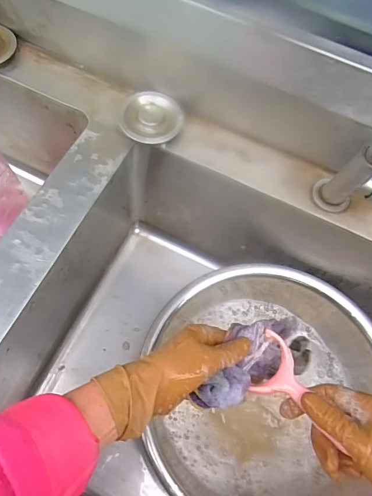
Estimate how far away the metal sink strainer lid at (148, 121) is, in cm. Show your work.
Edge pixels: (121, 117), (184, 117)
Physical size ~ 8.2 cm
Size in pixels = 184 - 121 = 63 px
Focal length ~ 390 px
Distance from the camera = focal length * physical size / size in pixels = 390 * 8.2 / 63 = 50.8 cm
